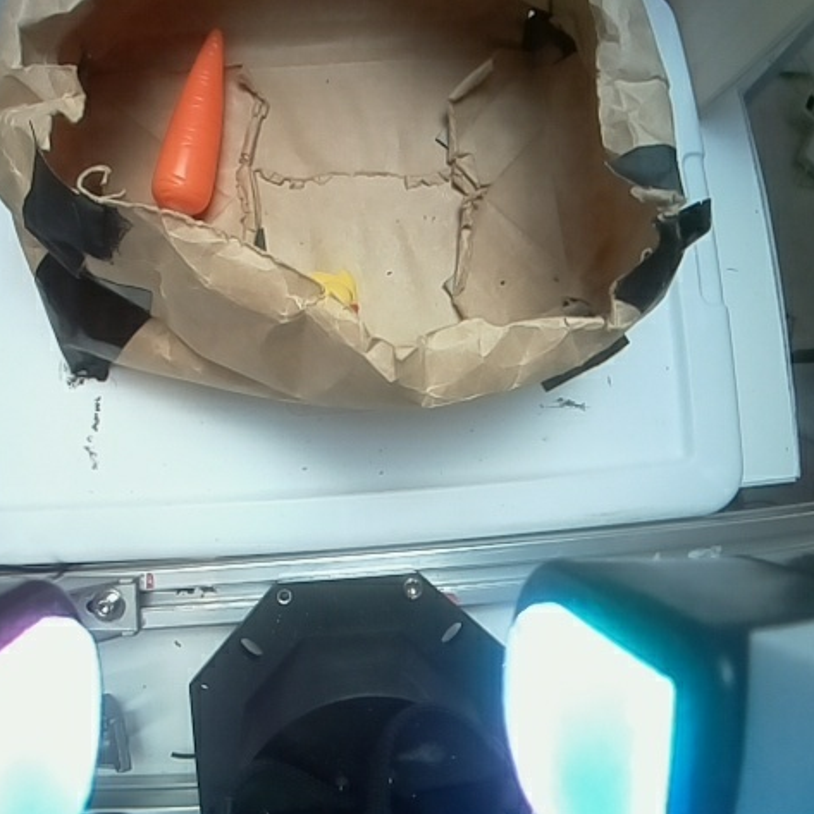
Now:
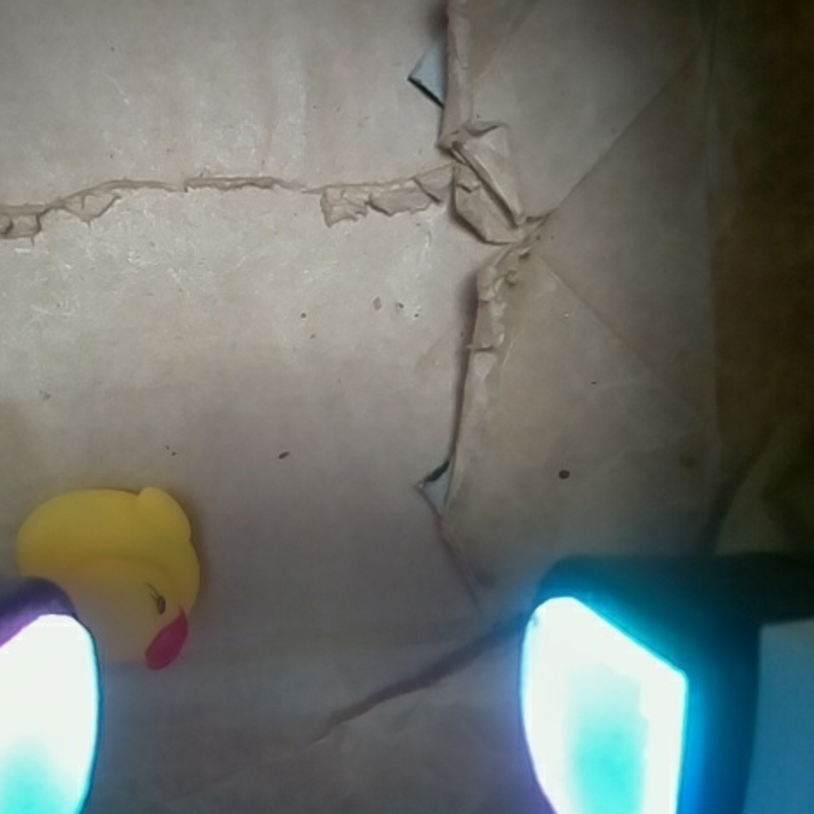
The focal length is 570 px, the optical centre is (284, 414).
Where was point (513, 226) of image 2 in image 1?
[476, 189]
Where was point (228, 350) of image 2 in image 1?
[369, 231]
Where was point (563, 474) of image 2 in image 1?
[502, 282]
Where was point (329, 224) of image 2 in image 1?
[407, 189]
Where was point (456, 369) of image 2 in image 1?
[456, 241]
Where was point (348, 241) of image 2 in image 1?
[414, 194]
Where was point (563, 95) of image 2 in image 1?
[493, 144]
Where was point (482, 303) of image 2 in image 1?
[464, 213]
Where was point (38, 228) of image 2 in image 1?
[303, 186]
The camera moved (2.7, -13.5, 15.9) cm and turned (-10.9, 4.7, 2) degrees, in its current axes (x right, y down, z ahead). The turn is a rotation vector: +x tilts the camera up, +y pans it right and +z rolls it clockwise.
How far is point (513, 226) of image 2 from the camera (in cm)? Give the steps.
Match in image 1: (476, 189)
Lens distortion: small
Corrected for the turn = (476, 189) rotated by (10.9, -4.7, -2) degrees = (431, 53)
Shift in y = 53 - 226 = -173 px
Pixels from centre = 53 - 414 = -361 px
Depth = (focal length × move down - pixels from centre × move ahead) / shift = (570 × (-13.5) - (-361) × 15.9) / (-173) = (-7695 - (-5739.9)) / (-173) = -1955.1 / (-173) = 11.3 cm
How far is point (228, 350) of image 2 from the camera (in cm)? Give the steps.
Match in image 1: (369, 231)
Lens distortion: small
Corrected for the turn = (369, 231) rotated by (10.9, -4.7, -2) degrees = (318, 102)
Shift in y = 102 - 350 = -248 px
Pixels from centre = 102 - 414 = -312 px
Depth = (focal length × move down - pixels from centre × move ahead) / shift = (570 × (-13.5) - (-312) × 15.9) / (-248) = (-7695 - (-4960.8)) / (-248) = -2734.2 / (-248) = 11.0 cm
